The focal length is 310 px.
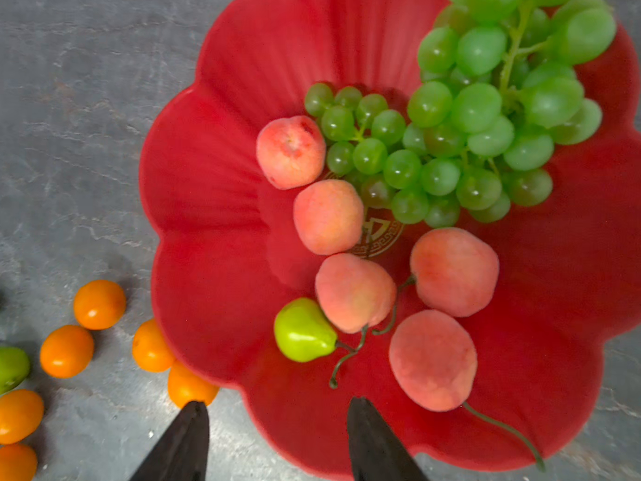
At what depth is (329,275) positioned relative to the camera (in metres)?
0.172

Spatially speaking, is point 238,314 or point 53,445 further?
point 53,445

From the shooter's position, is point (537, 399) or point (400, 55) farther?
point (400, 55)

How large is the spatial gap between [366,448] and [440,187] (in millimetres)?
121

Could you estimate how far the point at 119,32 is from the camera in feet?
0.777

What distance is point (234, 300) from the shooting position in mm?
183

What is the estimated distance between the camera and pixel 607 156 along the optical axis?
0.525ft

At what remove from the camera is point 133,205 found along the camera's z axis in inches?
8.74

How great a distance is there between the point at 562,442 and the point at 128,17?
1.215ft

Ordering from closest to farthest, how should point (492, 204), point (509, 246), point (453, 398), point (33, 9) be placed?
1. point (453, 398)
2. point (492, 204)
3. point (509, 246)
4. point (33, 9)

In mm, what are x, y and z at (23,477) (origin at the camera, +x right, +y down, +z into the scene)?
(-208, 155, 191)

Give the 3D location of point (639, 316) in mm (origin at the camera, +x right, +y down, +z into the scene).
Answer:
(127, 28, 147)

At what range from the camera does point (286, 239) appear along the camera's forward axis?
0.209 m

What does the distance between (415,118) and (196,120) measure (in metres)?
0.125

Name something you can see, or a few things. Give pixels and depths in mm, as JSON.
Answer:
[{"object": "red scalloped fruit bowl", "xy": [274, 48], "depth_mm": 192}]

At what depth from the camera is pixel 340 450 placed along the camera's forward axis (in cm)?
15.1

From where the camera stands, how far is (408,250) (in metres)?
0.201

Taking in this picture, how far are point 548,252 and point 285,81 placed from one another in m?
0.174
